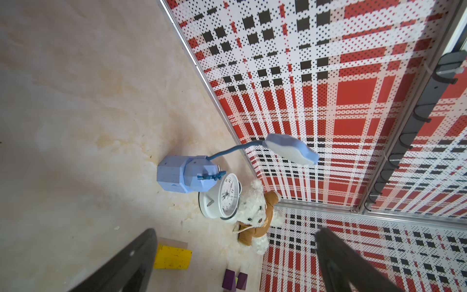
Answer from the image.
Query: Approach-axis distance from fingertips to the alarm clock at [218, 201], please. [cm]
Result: 20.6
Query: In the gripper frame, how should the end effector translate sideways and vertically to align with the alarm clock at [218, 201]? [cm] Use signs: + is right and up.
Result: (-3.8, -17.8)
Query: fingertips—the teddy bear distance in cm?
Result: 42.8
